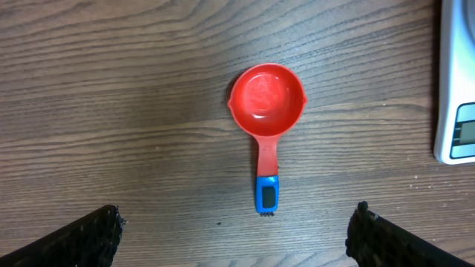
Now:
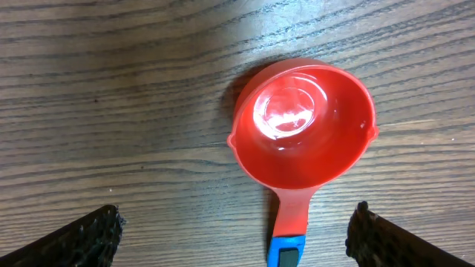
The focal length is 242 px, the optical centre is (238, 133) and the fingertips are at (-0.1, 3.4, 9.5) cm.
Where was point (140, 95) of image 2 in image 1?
[180, 87]
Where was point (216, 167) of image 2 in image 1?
[222, 133]
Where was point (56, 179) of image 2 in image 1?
[126, 140]
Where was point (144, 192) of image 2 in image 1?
[177, 149]
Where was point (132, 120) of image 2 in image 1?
[175, 102]
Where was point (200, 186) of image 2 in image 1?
[212, 146]
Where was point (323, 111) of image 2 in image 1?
[283, 95]
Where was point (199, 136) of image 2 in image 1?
[212, 112]
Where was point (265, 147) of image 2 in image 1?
[250, 114]
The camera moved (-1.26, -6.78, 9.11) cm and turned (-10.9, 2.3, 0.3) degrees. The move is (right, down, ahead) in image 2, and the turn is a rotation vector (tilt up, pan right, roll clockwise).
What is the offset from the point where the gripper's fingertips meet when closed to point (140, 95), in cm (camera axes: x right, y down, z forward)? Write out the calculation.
Same point in image 1: (180, 87)
Lens distortion: small
Corrected for the turn = (180, 87) rotated by (10.9, -2.3, -0.3) degrees = (166, 36)
Parallax in y = 36 - 95 = -59 px
Pixels from centre = 36 - 133 = -97 px
Depth = (focal length * move down - pixels from centre * move ahead) / parallax = (242 * (-6.78) - (-97) * 9.11) / (-59) = (-1640.76 - (-883.67)) / (-59) = -757.09 / (-59) = 12.8 cm
Right of the camera = (x - centre x) * depth / focal length = (140 - 238) * 12.8 / 242 = -5.2 cm
Down from the camera = (y - centre y) * depth / focal length = (95 - 133) * 12.8 / 242 = -2.0 cm
Offset = (right, down, depth) - fingertips = (-5.2, -2.0, 12.8) - (-0.1, 3.4, 9.5) = (-5.1, -5.4, 3.3) cm
Between the fingers? no
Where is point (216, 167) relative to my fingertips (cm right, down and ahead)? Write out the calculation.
Same point in image 1: (222, 133)
Lens distortion: small
Corrected for the turn = (222, 133) rotated by (10.9, -2.3, -0.3) degrees = (212, 86)
Parallax in y = 86 - 167 = -81 px
Pixels from centre = 86 - 133 = -47 px
Depth = (focal length * move down - pixels from centre * move ahead) / parallax = (242 * (-6.78) - (-47) * 9.11) / (-81) = (-1640.76 - (-428.17)) / (-81) = -1212.59 / (-81) = 15.0 cm
Right of the camera = (x - centre x) * depth / focal length = (216 - 238) * 15.0 / 242 = -1.4 cm
Down from the camera = (y - centre y) * depth / focal length = (167 - 133) * 15.0 / 242 = 2.1 cm
Offset = (right, down, depth) - fingertips = (-1.4, 2.1, 15.0) - (-0.1, 3.4, 9.5) = (-1.3, -1.3, 5.5) cm
Between the fingers? no
